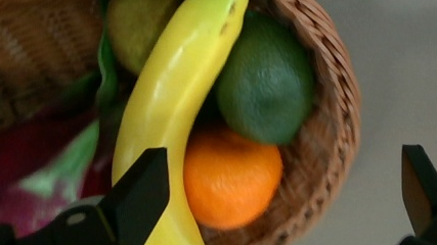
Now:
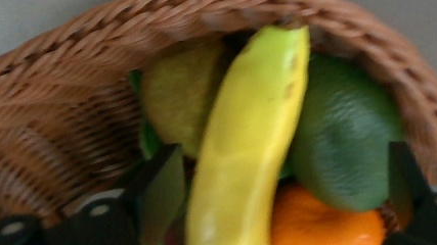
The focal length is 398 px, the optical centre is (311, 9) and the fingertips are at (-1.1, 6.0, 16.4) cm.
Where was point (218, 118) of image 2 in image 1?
[164, 39]
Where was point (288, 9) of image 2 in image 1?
out of view
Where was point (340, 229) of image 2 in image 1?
[245, 155]
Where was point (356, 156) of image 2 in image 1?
[269, 97]
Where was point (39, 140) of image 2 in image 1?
[8, 37]
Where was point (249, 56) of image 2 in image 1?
out of view
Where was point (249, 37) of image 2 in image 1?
out of view
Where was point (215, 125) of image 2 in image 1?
[161, 44]
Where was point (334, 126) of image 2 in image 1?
[256, 68]
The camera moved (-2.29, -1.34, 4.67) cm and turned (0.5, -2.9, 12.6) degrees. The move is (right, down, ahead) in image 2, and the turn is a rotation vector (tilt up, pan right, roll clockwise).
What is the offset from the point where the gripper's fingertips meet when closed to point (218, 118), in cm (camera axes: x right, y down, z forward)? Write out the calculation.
Same point in image 1: (164, 39)
Lens distortion: small
Without the rotation = (164, 39) rotated by (-0.5, 2.9, -12.6) degrees = (196, 71)
Shift in y = 71 − 118 = -47 px
Pixels from centre = 71 − 9 = 62 px
Depth = (focal length × move down − pixels from centre × move ahead) ÷ shift = (398 × (-1.34) − 62 × 4.67) ÷ (-47) = (-533.32 − 289.54) ÷ (-47) = -822.86 ÷ (-47) = 17.5 cm
Right of the camera = (x − centre x) × depth ÷ focal length = (218 − 311) × 17.5 ÷ 398 = -4.1 cm
Down from the camera = (y − centre y) × depth ÷ focal length = (118 − 9) × 17.5 ÷ 398 = 4.8 cm
Offset = (right, down, depth) − fingertips = (-4.1, 4.8, 17.5) − (-1.1, 6.0, 16.4) = (-3.0, -1.2, 1.1) cm
Is that point where the fingertips would close? maybe
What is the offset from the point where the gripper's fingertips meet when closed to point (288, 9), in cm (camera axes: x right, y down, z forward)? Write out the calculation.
Same point in image 1: out of view, so can't triangulate
Depth by eye ≈ 18.0 cm
Right of the camera = (x − centre x) × depth ÷ focal length = (288 − 311) × 18.0 ÷ 398 = -1.0 cm
Down from the camera = (y − centre y) × depth ÷ focal length = (9 − 9) × 18.0 ÷ 398 = 0.0 cm
Offset = (right, down, depth) − fingertips = (-1.0, 0.0, 18.0) − (-1.1, 6.0, 16.4) = (0.1, -6.0, 1.6) cm
Is that point where the fingertips would close? no
